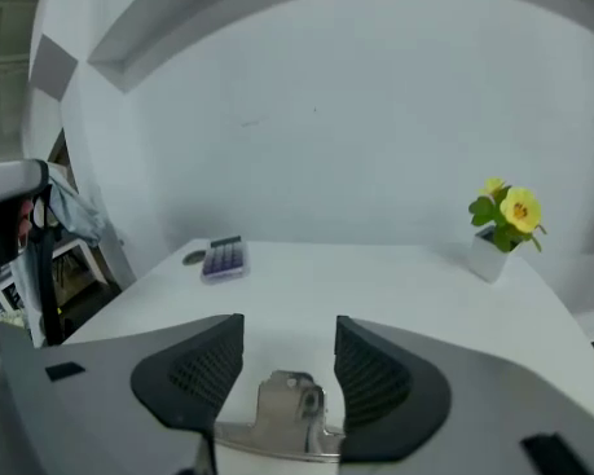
Relative to the camera, pixel (381, 344) sits at a depth of 77 millimetres.
Comparing pixel (317, 45) with pixel (187, 140), the nearer to the camera is pixel (317, 45).
The z-distance from the camera to pixel (356, 378) is 88 millimetres.
From the camera's viewpoint, the farther of pixel (438, 316) and pixel (408, 144) is pixel (408, 144).
